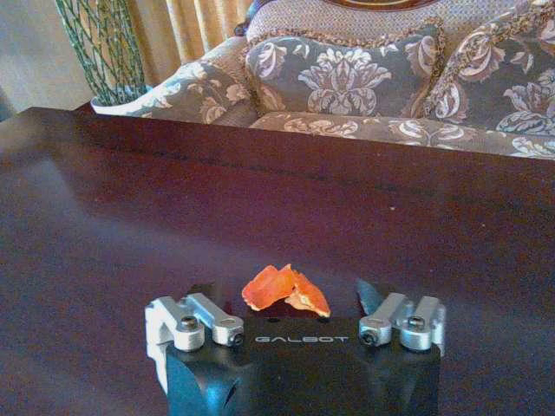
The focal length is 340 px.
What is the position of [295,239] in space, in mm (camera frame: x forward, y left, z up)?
(255, -16, -22)

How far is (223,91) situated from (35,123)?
0.79 meters

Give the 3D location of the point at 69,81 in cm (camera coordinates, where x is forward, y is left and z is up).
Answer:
(233.8, 142.1, 90.0)

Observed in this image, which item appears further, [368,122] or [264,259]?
[368,122]

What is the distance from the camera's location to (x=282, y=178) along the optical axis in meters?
0.31

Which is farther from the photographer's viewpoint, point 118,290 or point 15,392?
point 118,290

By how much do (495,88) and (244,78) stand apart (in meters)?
0.84

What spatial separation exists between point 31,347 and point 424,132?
1.12 metres

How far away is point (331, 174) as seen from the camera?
0.31 m

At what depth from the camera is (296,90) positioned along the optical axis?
1246mm

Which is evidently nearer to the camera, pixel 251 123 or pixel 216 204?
pixel 216 204

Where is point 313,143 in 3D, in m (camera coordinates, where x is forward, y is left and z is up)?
(0.357, -0.041, 0.070)

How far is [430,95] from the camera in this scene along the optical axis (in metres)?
1.12

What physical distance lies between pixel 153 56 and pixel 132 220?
2418 mm

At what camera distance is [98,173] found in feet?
1.21

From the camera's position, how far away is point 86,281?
255mm

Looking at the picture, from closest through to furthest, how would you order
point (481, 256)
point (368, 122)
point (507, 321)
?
1. point (507, 321)
2. point (481, 256)
3. point (368, 122)

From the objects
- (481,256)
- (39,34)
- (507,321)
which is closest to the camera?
(507,321)

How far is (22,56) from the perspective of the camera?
2.05 m

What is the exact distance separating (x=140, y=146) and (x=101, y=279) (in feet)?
0.64

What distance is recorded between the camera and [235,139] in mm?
380

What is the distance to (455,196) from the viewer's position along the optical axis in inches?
10.65

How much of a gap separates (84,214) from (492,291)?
1.095 ft
